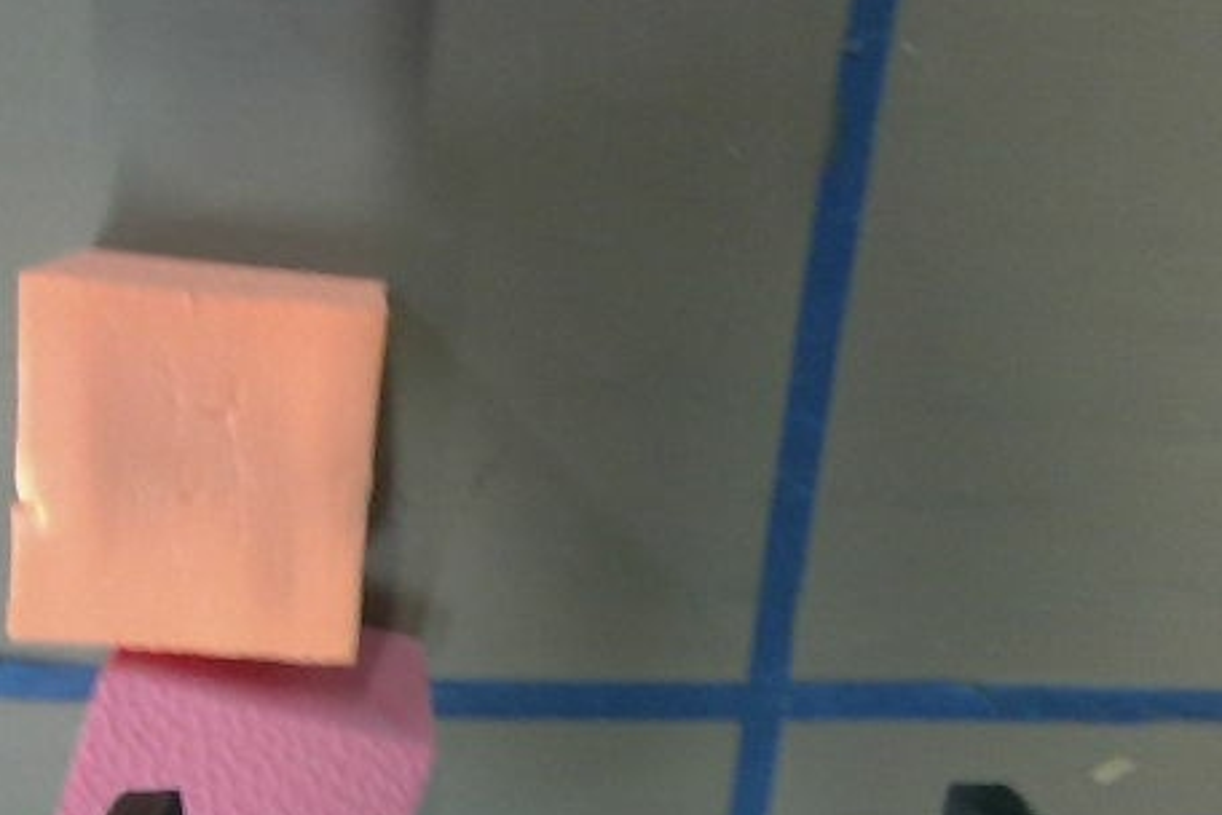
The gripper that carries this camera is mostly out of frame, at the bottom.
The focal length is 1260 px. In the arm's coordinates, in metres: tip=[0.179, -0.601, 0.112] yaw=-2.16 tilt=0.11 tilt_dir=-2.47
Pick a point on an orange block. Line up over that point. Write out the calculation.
Orange block: pixel (196, 414)
Spot straight below the gripper: (482, 554)
Offset right in the picture ≈ -0.051 m
Offset up in the picture ≈ 0.042 m
Picture right, in the arm's axes = (cos(yaw), sin(yaw)) = (cos(-2.16), sin(-2.16)) = (-0.556, -0.831)
Picture up, in the arm's axes = (-sin(yaw), cos(yaw)) = (0.831, -0.556)
Move = offset right × picture right + offset up × picture up = -0.051 × (-0.556, -0.831) + 0.042 × (0.831, -0.556) = (0.063, 0.019) m
Target = tip + move = (0.179, -0.601) + (0.063, 0.019) = (0.242, -0.582) m
Length of the move = √(0.063² + 0.019²) = 0.066 m
Lined up before the move (within 0.02 m)? 0.066 ≥ 0.02, so no
